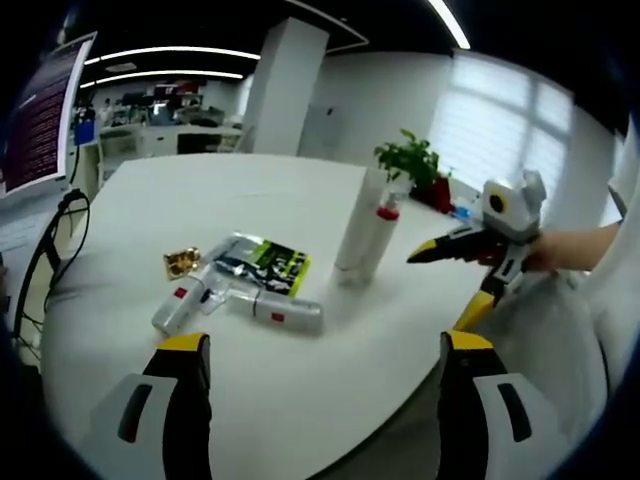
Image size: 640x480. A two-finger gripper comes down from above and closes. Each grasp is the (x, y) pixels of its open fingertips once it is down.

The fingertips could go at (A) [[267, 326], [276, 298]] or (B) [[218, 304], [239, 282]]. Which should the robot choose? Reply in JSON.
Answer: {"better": "A", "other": "slips"}

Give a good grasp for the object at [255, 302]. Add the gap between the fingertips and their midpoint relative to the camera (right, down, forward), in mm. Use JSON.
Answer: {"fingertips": [[263, 333], [274, 292]], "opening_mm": 73, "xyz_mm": [-70, 92, 254]}

